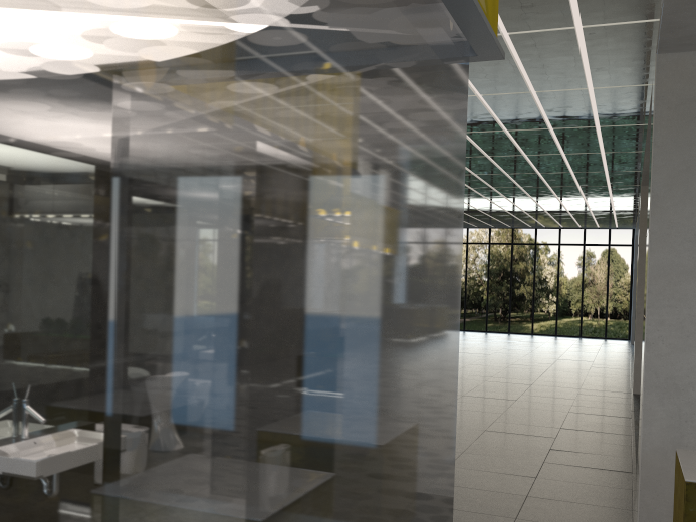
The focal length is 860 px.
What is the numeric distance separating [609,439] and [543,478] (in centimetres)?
414

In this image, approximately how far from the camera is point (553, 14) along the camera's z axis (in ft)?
35.5

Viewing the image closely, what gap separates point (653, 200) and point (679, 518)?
12.9 feet

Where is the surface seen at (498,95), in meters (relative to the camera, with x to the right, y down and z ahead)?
(2.51, -2.79, 15.34)

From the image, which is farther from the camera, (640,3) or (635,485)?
(635,485)

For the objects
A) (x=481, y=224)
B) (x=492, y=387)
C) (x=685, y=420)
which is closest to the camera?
(x=685, y=420)

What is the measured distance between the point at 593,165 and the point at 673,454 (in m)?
14.5

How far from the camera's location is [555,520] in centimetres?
1030

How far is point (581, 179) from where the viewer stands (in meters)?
27.0

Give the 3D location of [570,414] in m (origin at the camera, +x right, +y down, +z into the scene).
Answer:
(4.64, 3.27, 19.16)

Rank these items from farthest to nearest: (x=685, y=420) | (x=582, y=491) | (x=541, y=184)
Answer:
1. (x=541, y=184)
2. (x=582, y=491)
3. (x=685, y=420)

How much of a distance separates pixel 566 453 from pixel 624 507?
11.2ft

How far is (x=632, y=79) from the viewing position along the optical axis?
14.2 m

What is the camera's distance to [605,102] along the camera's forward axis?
16.0m

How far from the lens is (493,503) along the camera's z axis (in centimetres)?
1088

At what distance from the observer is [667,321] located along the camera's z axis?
412 inches

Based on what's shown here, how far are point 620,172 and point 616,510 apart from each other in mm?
15849

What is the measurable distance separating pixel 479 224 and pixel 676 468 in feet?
129

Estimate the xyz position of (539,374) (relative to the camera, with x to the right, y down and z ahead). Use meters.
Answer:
(5.72, 3.49, 27.31)

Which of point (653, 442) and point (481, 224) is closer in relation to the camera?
point (653, 442)

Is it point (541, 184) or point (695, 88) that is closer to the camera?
point (695, 88)

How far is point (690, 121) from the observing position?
412 inches

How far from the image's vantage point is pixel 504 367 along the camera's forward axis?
29084mm
